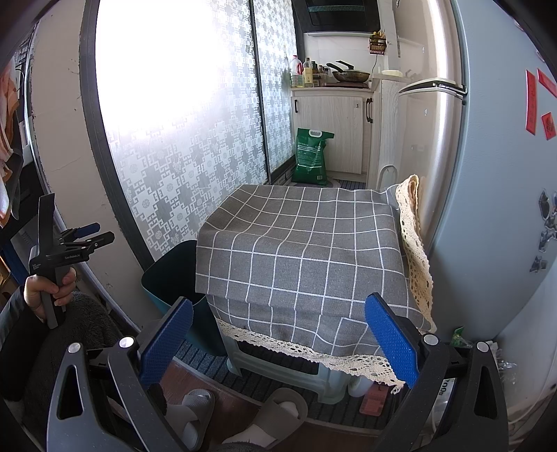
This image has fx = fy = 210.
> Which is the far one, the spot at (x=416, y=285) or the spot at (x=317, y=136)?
Checking the spot at (x=416, y=285) against the spot at (x=317, y=136), the farther from the camera turns out to be the spot at (x=317, y=136).
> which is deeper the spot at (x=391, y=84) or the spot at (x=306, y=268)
Checking the spot at (x=391, y=84) against the spot at (x=306, y=268), the farther from the camera turns out to be the spot at (x=391, y=84).
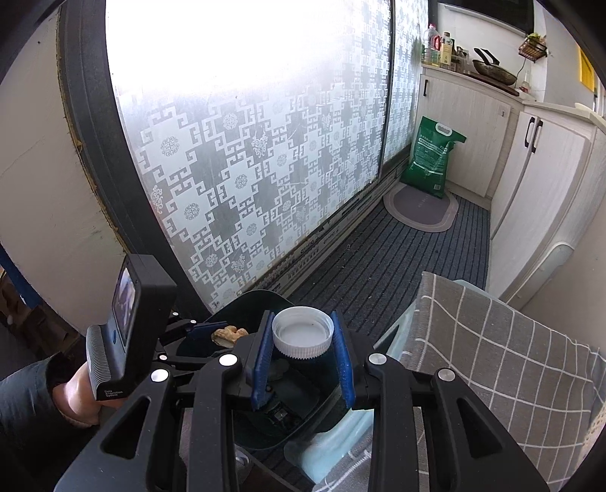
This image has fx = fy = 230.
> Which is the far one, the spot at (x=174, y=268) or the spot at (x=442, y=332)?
Checking the spot at (x=174, y=268) against the spot at (x=442, y=332), the farther from the camera turns out to be the spot at (x=174, y=268).
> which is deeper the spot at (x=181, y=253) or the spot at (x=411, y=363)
Checking the spot at (x=181, y=253) against the spot at (x=411, y=363), the farther from the camera turns out to be the spot at (x=181, y=253).
